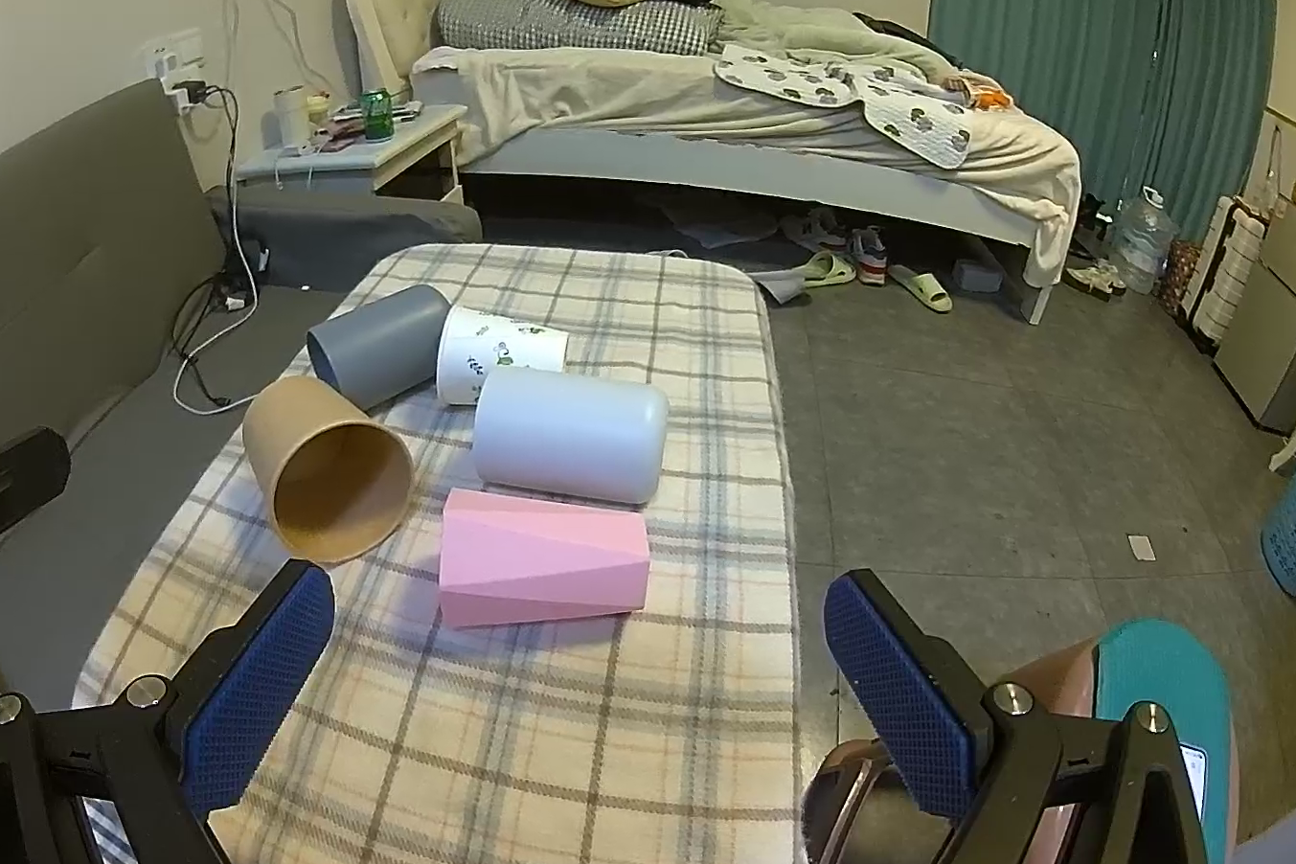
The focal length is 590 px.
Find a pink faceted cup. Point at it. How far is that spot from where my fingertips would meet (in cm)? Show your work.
Where the fingertips would meet: at (587, 560), depth ≈ 12.9 cm
Pink faceted cup: at (542, 557), depth ≈ 25.7 cm
Ahead = object depth − fingertip depth = 25.7 − 12.9 = 12.8 cm
Right of the fingertips ≈ -1.9 cm
Down from the fingertips ≈ 3.5 cm
Total distance = √(ahead² + right² + down²) = √(12.8² + (-1.9)² + 3.5²) = 13.4 cm
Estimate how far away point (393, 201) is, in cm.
92.5
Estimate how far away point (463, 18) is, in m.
1.484
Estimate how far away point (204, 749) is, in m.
0.057
